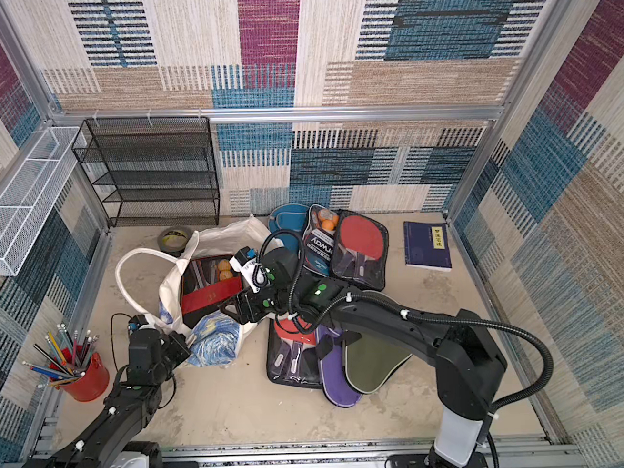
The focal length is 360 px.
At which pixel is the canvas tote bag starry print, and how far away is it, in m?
(220, 340), 0.844 m
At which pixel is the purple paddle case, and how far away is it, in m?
(338, 391), 0.833 m
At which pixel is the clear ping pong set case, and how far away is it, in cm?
(323, 229), 112.3 cm
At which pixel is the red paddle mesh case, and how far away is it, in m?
(360, 251), 1.071 m
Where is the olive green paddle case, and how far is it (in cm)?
(370, 361), 85.5 cm
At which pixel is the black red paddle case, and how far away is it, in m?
(207, 281), 1.029 m
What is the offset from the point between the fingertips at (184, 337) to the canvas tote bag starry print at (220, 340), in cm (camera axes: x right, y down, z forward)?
9.9, -0.6, -5.9
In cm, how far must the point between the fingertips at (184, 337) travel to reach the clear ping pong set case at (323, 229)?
52.6
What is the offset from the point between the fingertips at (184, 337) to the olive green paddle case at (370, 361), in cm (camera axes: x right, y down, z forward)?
45.2, 4.4, -4.8
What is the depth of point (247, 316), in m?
0.724
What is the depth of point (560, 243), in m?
0.809
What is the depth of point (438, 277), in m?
1.072
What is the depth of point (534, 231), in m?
0.890
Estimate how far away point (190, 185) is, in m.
1.169
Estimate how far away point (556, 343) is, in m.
0.831
